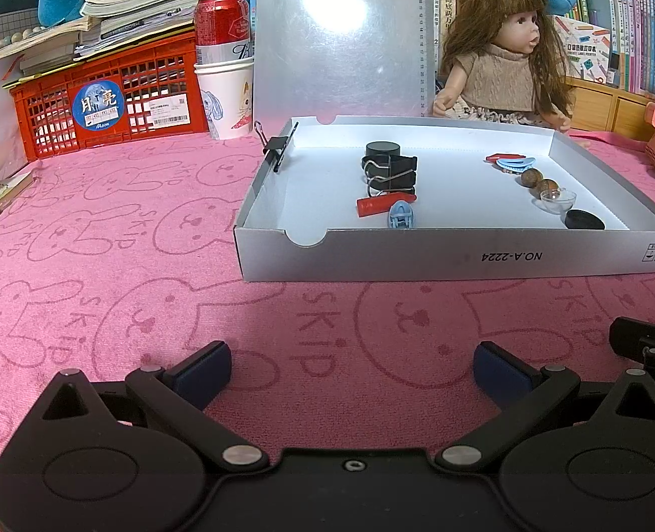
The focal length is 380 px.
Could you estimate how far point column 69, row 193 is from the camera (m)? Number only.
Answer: 0.330
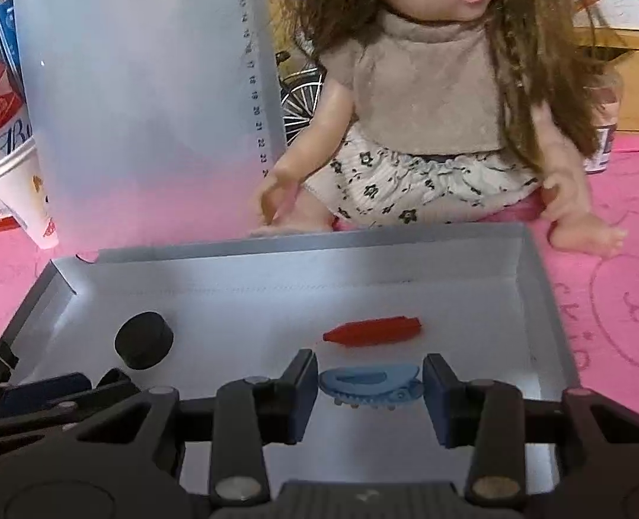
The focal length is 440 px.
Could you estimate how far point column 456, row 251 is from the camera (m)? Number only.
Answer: 0.206
